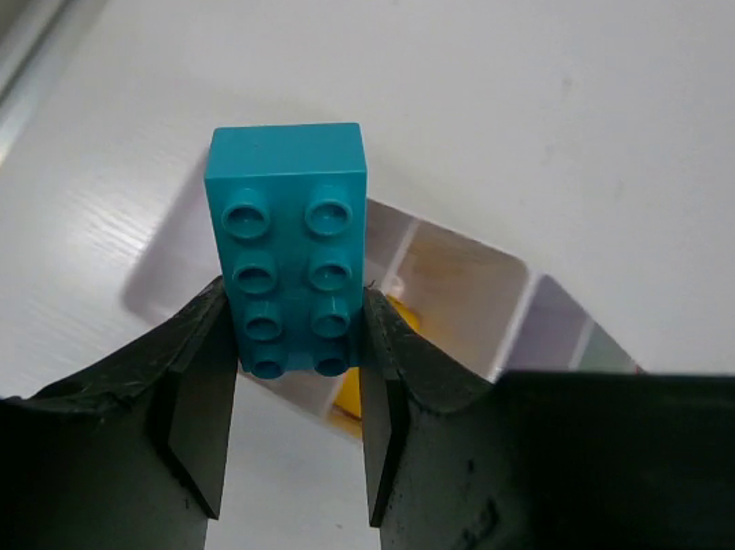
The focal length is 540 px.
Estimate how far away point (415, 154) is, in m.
0.359
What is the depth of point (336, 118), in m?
0.348
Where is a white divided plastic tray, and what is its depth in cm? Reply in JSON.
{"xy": [499, 315], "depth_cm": 21.9}
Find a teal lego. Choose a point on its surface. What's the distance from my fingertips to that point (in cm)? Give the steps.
Where the fingertips would meet: pixel (299, 295), depth ≈ 14.9 cm
Teal lego: pixel (286, 186), depth ≈ 10.3 cm
Ahead = object depth - fingertip depth = 10.3 - 14.9 = -4.6 cm
Right of the fingertips ≈ -0.1 cm
Down from the fingertips ≈ -2.6 cm
Straight-line distance = √(ahead² + right² + down²) = √((-4.6)² + (-0.1)² + (-2.6)²) = 5.3 cm
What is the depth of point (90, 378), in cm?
7.9
